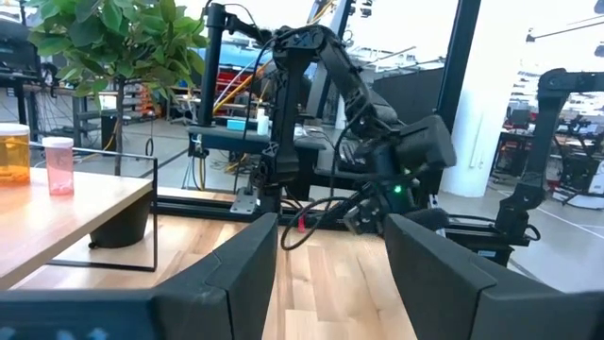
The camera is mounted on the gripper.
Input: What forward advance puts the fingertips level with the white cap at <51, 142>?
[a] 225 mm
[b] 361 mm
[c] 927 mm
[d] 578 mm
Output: a
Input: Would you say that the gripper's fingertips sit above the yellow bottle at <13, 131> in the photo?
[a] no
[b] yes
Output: a
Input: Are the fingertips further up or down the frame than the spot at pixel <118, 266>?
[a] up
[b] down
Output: a
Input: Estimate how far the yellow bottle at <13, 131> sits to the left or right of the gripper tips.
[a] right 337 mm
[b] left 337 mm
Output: b
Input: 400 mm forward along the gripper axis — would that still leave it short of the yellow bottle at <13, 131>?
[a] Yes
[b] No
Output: b
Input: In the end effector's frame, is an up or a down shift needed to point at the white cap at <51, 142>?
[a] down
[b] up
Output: a
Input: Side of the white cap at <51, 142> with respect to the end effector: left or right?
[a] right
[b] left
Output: b
